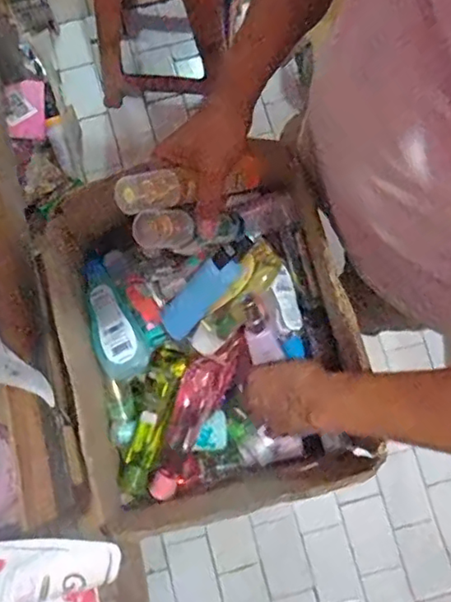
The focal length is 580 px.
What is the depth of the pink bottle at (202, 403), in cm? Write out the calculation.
Endpoints: (241, 331), (149, 495)
Actual size ≈ 21.8 cm
Apparent size = √((241 - 149)² + (495 - 331)²) = 188 px
Distance from the camera = focal length · actual size / apparent size = 580 · 21.8 / 188 = 67.3 cm
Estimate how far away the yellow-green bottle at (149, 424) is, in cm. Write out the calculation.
Endpoints: (170, 347), (123, 500)
Actual size ≈ 18.8 cm
Apparent size = √((170 - 123)² + (500 - 347)²) = 160 px
Distance from the camera = focal length · actual size / apparent size = 580 · 18.8 / 160 = 68.2 cm
